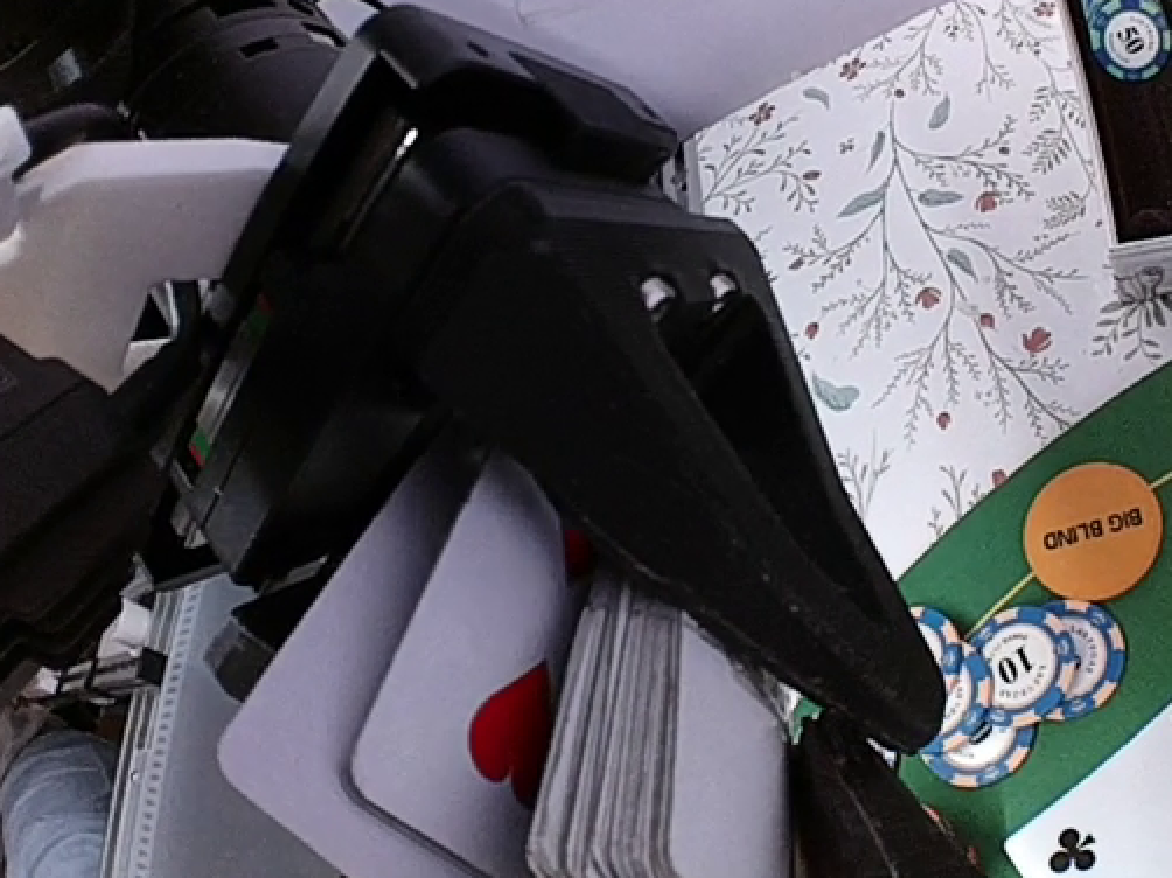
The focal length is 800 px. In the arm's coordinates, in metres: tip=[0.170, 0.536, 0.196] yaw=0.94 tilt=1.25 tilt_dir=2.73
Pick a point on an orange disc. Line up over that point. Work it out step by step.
Orange disc: at (1093, 528)
Spot straight below the gripper: (978, 823)
Gap right in the image ≈ 0.060 m
Gap up in the image ≈ 0.084 m
Image right, in the arm's axes = (cos(yaw), sin(yaw)) = (cos(0.94), sin(0.94)) = (0.590, 0.808)
Image up, in the arm's axes = (-sin(yaw), cos(yaw)) = (-0.808, 0.590)
Move = gap right × image right + gap up × image up = 0.060 × (0.590, 0.808) + 0.084 × (-0.808, 0.590) = (-0.032, 0.098) m
Goal = tip + move = (0.170, 0.536) + (-0.032, 0.098) = (0.138, 0.634) m
Distance to move = √((-0.032)² + 0.098²) = 0.103 m
Lined up already (within 0.02 m)? 0.103 ≥ 0.02, so no
